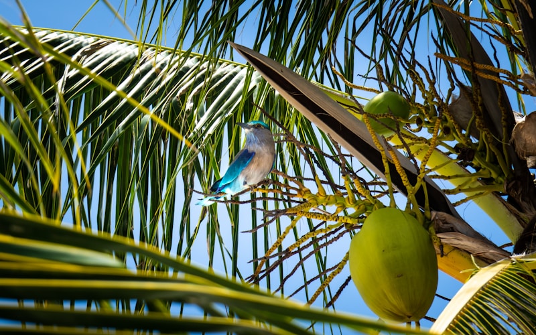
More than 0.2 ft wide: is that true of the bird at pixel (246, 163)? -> Yep.
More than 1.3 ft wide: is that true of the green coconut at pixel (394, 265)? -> Nope.
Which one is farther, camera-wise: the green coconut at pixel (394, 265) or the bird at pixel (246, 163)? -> bird
